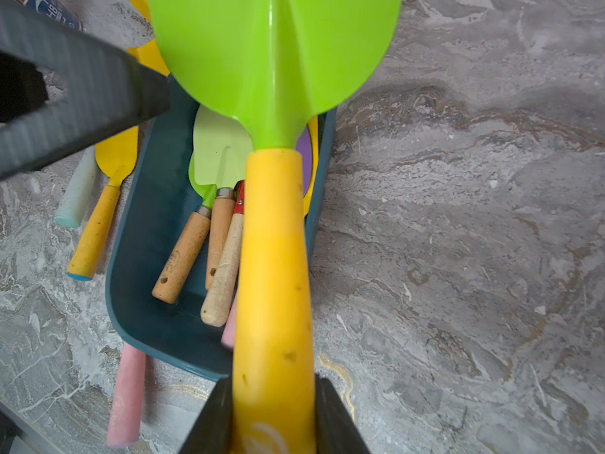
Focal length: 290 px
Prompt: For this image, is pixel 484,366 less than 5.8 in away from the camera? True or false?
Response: false

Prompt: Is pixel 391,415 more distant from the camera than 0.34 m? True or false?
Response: false

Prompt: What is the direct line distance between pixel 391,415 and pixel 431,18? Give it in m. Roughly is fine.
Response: approx 0.31 m

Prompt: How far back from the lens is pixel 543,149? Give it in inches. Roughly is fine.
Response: The camera is 9 in from pixel 543,149.

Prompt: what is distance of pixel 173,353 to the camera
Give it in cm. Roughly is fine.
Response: Estimated at 20 cm.

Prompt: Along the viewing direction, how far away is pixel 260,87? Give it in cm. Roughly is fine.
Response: Around 9 cm.

